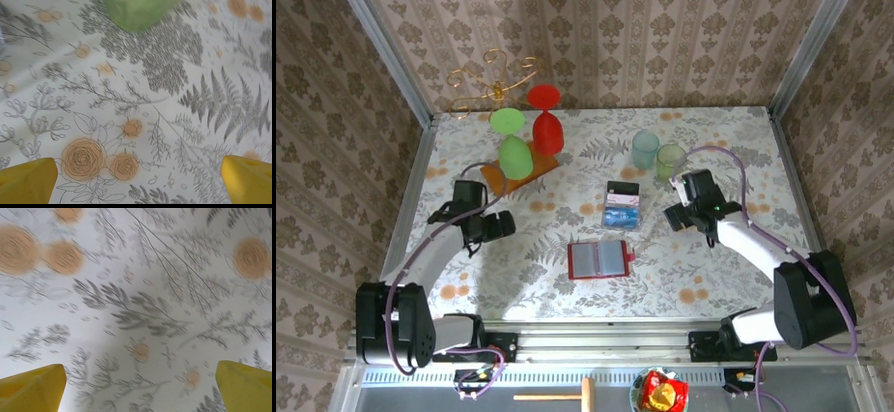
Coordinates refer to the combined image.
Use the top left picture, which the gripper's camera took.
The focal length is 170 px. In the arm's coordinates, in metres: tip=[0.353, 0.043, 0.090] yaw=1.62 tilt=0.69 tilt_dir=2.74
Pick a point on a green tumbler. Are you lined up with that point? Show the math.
Green tumbler: pixel (136, 12)
Spot straight below the gripper: (112, 150)
Error right in the picture ≈ 0.011 m
Error up in the picture ≈ 0.124 m
Picture right, in the arm's axes = (cos(yaw), sin(yaw)) = (cos(1.62), sin(1.62)) = (-0.049, 0.999)
Picture up, in the arm's axes = (-sin(yaw), cos(yaw)) = (-0.999, -0.049)
Move = error right · picture right + error up · picture up = 0.011 · (-0.049, 0.999) + 0.124 · (-0.999, -0.049) = (-0.124, 0.005) m
Goal = tip + move = (0.353, 0.043) + (-0.124, 0.005) = (0.229, 0.048) m
Distance to move = √((-0.124)² + 0.005²) = 0.124 m
Lined up (within 0.02 m)? 0.124 ≥ 0.02, so no
